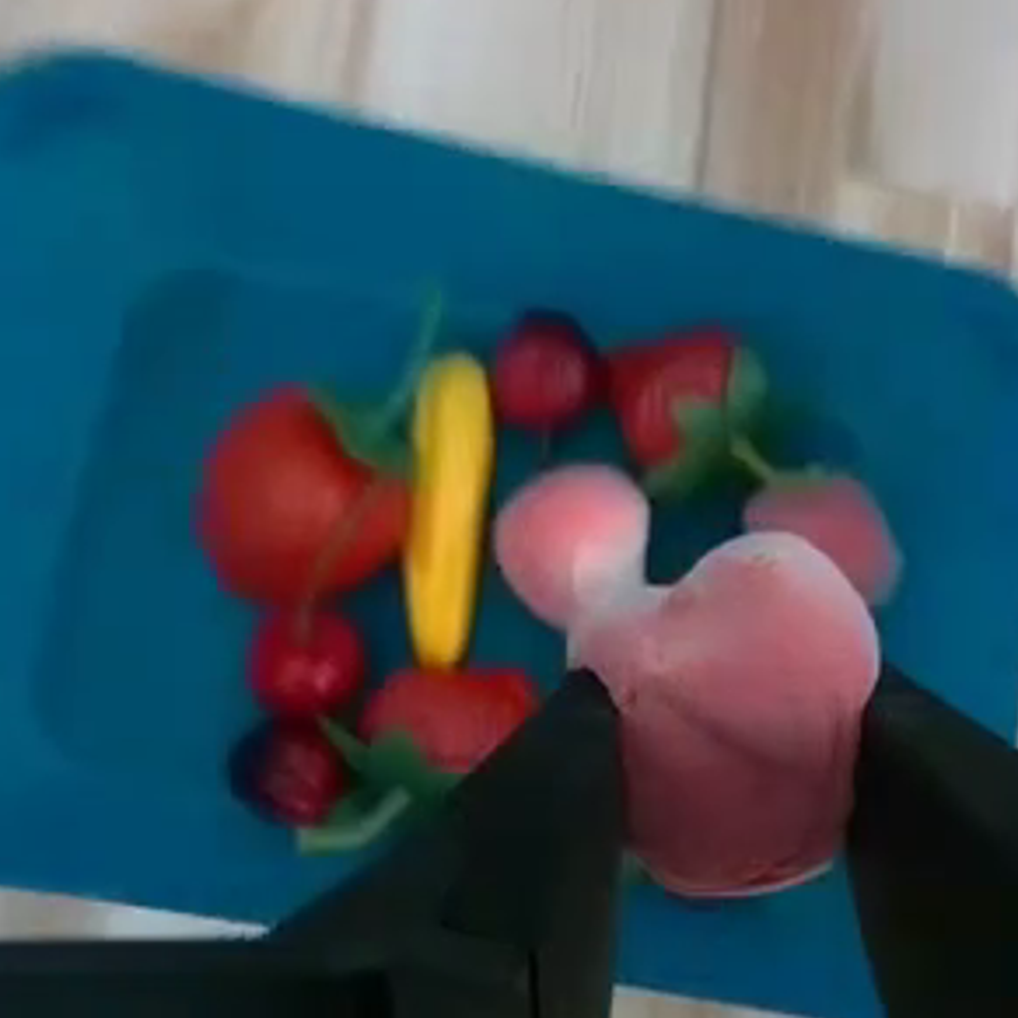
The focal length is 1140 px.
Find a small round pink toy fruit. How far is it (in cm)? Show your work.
Position in the image: (575, 519)
Opposite edges: (506, 580), (643, 495)
Apparent size = sqrt((643 - 506)^2 + (580 - 495)^2) = 161 px
Real size: about 3.1 cm
Depth = focal length * real size / apparent size = 1140 * 3.1 / 161 = 22.0 cm
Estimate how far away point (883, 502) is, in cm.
23.4
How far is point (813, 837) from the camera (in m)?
0.10
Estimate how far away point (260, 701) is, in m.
0.21
